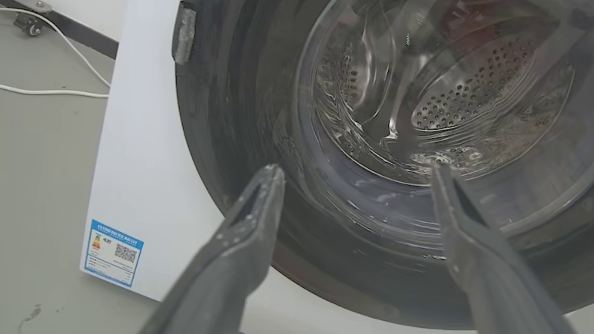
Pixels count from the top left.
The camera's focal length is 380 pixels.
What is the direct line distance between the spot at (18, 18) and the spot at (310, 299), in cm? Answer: 93.6
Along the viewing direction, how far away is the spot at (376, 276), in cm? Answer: 42.3
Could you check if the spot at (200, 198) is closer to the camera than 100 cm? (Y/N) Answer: Y
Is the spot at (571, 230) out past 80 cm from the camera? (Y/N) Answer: N
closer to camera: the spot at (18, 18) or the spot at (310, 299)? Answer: spot at (310, 299)
